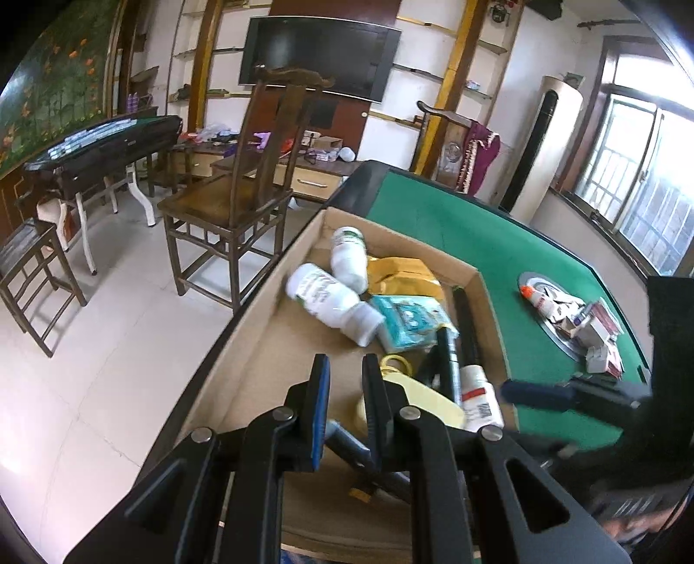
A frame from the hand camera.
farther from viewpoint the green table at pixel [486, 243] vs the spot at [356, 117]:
The spot at [356, 117].
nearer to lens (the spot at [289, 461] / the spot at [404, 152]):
The spot at [289, 461].
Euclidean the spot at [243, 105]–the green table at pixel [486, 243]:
2475 mm.
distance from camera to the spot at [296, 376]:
187 mm.
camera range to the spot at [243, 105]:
1883 mm.
